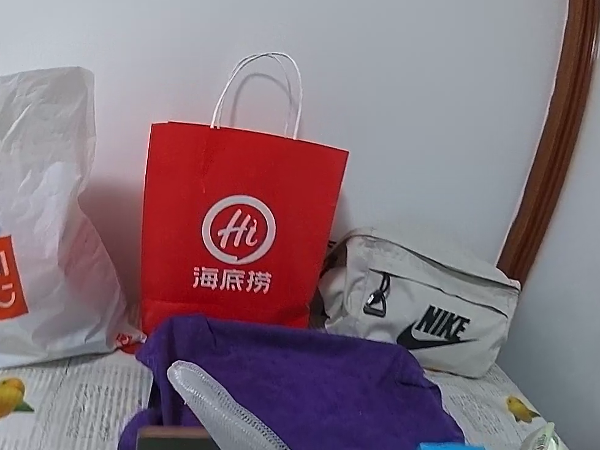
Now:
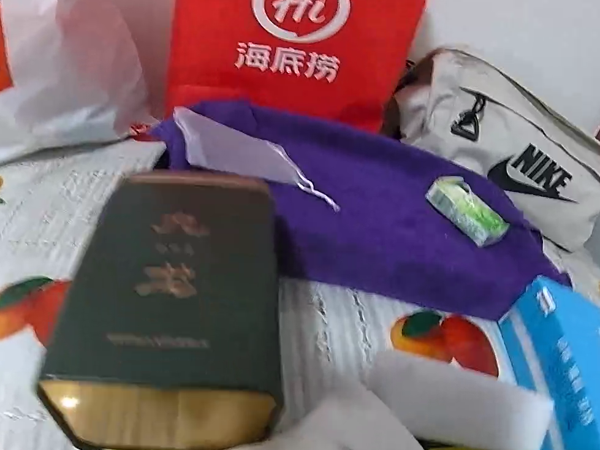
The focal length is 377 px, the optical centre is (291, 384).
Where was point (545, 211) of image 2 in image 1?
[450, 355]
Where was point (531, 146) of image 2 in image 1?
[431, 307]
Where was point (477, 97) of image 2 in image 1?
[384, 276]
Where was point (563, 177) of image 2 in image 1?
[462, 323]
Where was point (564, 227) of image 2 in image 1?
[471, 360]
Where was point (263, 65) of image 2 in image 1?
[213, 284]
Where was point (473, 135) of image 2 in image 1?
[382, 312]
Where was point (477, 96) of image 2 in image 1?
[383, 275]
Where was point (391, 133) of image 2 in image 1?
[317, 316]
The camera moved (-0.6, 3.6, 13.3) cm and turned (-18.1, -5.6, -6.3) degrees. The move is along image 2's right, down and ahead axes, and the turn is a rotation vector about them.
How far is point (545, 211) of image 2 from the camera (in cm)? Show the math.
Same point in image 1: (450, 355)
Lens distortion: too large to triangulate
Estimated depth ~ 35.6 cm
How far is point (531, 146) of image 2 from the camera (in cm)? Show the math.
Same point in image 1: (431, 307)
Lens distortion: too large to triangulate
Estimated depth ~ 30.4 cm
